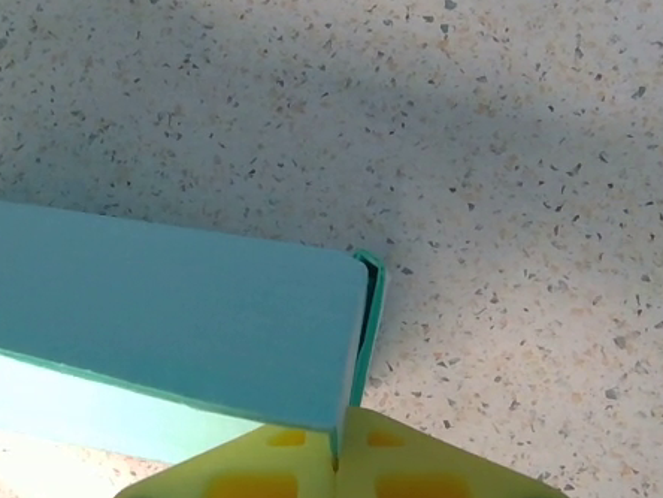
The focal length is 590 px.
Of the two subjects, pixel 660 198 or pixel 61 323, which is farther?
pixel 660 198

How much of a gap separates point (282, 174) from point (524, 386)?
0.110 m

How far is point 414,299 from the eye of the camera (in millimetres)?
202

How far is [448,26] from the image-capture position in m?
0.205

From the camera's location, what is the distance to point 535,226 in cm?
20.0

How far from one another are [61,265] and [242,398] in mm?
48

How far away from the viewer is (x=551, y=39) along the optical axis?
20.2 cm

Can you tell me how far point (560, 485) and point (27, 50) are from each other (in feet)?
0.812

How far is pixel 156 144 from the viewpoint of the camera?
0.213m

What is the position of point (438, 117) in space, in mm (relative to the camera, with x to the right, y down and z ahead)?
(38, -46, 204)

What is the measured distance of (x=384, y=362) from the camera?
20.2 cm

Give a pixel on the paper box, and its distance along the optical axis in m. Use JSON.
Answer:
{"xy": [117, 296], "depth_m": 0.100}

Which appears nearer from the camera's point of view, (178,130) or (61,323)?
(61,323)

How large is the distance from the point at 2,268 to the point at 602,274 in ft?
0.580

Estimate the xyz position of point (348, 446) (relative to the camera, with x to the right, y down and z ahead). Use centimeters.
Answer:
(0.2, 2.6, 7.7)

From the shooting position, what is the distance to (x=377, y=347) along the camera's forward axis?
202 mm

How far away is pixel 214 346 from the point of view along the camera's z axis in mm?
92
